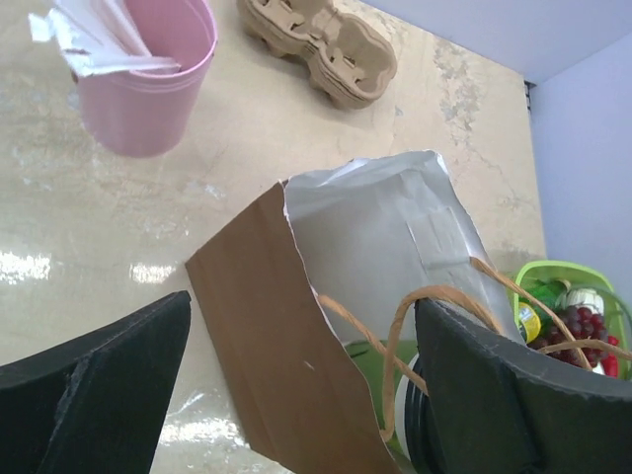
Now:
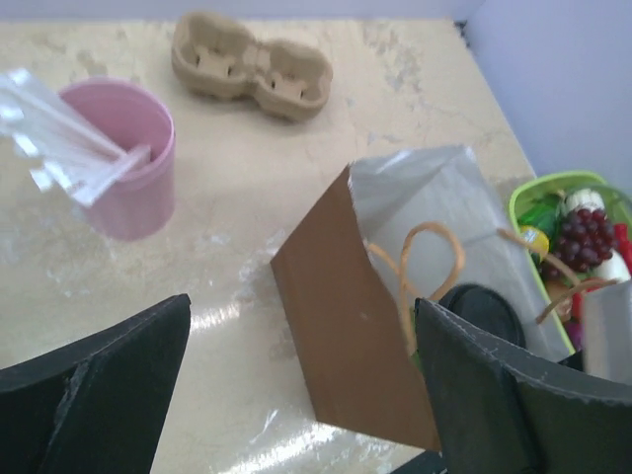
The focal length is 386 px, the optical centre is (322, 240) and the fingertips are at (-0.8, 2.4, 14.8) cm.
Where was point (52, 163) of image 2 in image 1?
[61, 16]
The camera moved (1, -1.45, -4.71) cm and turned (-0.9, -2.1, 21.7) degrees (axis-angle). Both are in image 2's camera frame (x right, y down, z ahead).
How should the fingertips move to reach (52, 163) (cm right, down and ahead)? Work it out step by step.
In image 1: (61, 16)
Lens distortion: small
Without the rotation = (61, 16) rotated by (0.9, 2.1, -21.7) degrees = (16, 122)
Shift in y = 122 - 163 = -41 px
Pixels from centre = 122 - 240 = -118 px
Depth = (focal length × move down - pixels from centre × move ahead) / shift = (386 × (-1.45) - (-118) × (-4.71)) / (-41) = (-559.7 - 555.78) / (-41) = -1115.48 / (-41) = 27.2 cm
Right of the camera ≈ -19.2 cm
Down from the camera ≈ -5.5 cm
From the fingertips = (right, down, depth) - fingertips = (-19.2, -5.5, 27.2) - (-0.8, 2.4, 14.8) = (-18.4, -7.9, 12.4) cm
Between the fingers? no
